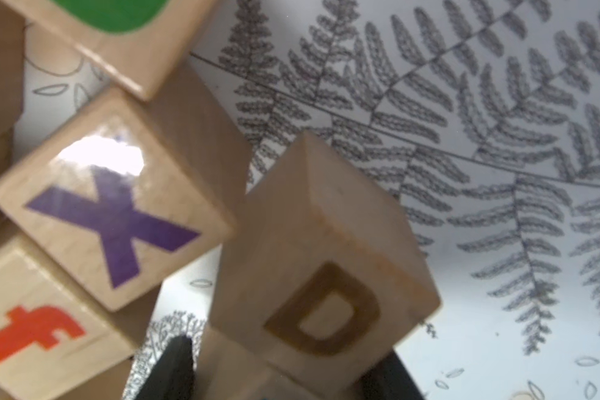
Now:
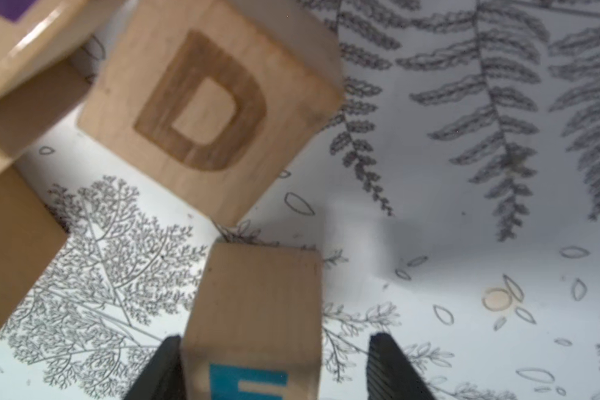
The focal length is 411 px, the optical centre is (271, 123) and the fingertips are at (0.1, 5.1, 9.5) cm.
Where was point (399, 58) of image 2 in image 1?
[450, 218]
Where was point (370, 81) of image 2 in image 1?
[424, 234]
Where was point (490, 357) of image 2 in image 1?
out of view
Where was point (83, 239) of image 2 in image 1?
[148, 365]
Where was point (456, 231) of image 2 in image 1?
[490, 348]
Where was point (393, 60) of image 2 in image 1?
[445, 218]
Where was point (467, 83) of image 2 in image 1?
[505, 236]
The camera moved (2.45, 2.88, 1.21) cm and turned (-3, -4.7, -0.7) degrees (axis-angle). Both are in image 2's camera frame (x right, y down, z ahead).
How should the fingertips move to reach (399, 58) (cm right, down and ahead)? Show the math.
Match in image 1: (450, 218)
Lens distortion: small, but non-square pixels can throw off triangulation
Depth ≈ 8.3 cm
Right of the camera = (x - centre x) · depth / focal length = (399 - 271) · 8.3 / 411 = 2.6 cm
Down from the camera = (y - centre y) · depth / focal length = (58 - 123) · 8.3 / 411 = -1.3 cm
From the fingertips = (right, down, depth) - fingertips = (2.6, -1.3, 8.3) - (0.1, 5.1, 9.5) = (2.5, -6.4, -1.2) cm
Would the fingertips close on that exact spot? no
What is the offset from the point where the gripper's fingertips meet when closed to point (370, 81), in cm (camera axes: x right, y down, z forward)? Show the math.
Match in image 1: (424, 234)
Lens distortion: small, but non-square pixels can throw off triangulation
Depth ≈ 8.6 cm
Right of the camera = (x - centre x) · depth / focal length = (370 - 271) · 8.6 / 411 = 2.1 cm
Down from the camera = (y - centre y) · depth / focal length = (81 - 123) · 8.6 / 411 = -0.9 cm
From the fingertips = (right, down, depth) - fingertips = (2.1, -0.9, 8.6) - (0.1, 5.1, 9.5) = (2.0, -6.0, -0.9) cm
Would the fingertips close on that exact spot? no
